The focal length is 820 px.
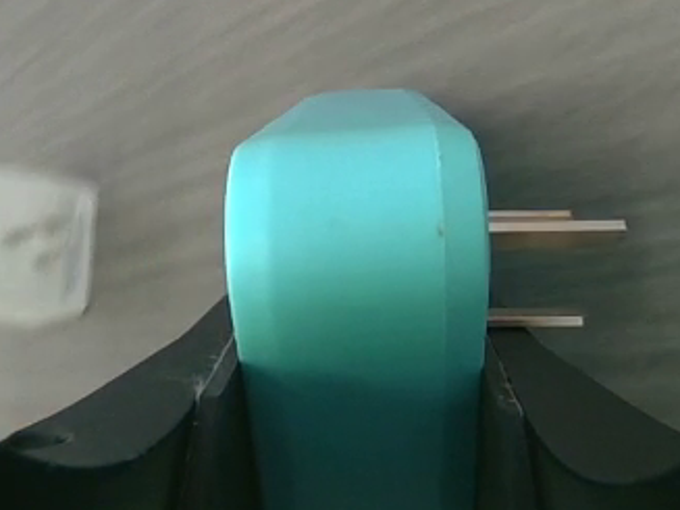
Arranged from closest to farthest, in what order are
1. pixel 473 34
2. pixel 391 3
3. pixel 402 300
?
pixel 402 300, pixel 473 34, pixel 391 3

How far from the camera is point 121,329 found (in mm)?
343

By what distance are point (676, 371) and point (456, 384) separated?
0.082m

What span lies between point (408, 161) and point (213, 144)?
22.3 centimetres

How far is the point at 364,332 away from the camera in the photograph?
9.5 centimetres

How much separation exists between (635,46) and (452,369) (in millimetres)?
112

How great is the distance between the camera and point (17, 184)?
360mm

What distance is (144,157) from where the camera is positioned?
0.349m

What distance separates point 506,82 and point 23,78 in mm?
363

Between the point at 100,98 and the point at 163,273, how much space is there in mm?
117

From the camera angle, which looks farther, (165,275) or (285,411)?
(165,275)

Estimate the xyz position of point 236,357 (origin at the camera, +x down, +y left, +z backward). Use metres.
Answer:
(0.013, 0.013, -0.106)

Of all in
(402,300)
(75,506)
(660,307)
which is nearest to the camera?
(75,506)

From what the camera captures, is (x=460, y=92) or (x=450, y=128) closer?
(x=450, y=128)

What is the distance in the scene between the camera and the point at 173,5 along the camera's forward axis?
1.143 feet

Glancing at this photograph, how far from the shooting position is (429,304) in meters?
0.093

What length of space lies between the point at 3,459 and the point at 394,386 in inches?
2.31

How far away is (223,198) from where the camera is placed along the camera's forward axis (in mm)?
297

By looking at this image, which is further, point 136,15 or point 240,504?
point 136,15

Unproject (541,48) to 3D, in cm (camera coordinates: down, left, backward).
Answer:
(-5.1, -5.0, -19.5)

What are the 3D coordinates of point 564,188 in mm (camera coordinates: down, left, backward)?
(-15, -52, -186)

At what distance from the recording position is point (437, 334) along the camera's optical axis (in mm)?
95

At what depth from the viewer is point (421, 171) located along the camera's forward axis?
0.304 feet
